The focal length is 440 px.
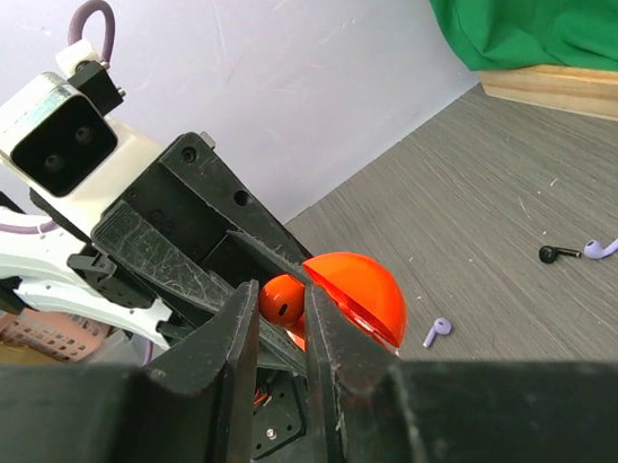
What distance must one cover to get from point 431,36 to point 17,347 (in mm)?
832

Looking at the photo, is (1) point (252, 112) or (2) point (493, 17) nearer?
(2) point (493, 17)

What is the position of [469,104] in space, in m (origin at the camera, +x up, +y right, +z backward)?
(0.180, 0.226, -0.637)

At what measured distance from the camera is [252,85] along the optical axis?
651 mm

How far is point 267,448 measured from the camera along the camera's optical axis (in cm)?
44.3

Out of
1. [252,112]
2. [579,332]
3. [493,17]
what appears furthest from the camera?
[252,112]

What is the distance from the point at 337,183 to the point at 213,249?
563 millimetres

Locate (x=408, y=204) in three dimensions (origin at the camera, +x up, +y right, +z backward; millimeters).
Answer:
(35, 127, -575)

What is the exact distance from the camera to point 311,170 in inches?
29.38

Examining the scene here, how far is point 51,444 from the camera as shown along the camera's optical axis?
29 mm

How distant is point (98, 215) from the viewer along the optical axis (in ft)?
0.695

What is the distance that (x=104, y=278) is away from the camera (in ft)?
1.086

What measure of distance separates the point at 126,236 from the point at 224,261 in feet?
0.170

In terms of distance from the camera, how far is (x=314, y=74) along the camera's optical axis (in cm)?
66.2

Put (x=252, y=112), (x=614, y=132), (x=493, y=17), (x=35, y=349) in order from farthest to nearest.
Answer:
(x=35, y=349) → (x=252, y=112) → (x=493, y=17) → (x=614, y=132)

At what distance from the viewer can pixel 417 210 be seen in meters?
0.559

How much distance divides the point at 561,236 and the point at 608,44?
24.9 cm

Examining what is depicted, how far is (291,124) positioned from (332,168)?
0.106 metres

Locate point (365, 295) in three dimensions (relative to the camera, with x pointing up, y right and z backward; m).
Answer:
(-0.021, 0.019, -0.148)

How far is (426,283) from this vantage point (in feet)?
1.571

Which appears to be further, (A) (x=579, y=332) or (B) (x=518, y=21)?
(B) (x=518, y=21)

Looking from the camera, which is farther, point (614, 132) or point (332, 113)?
point (332, 113)

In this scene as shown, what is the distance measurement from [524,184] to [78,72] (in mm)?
447
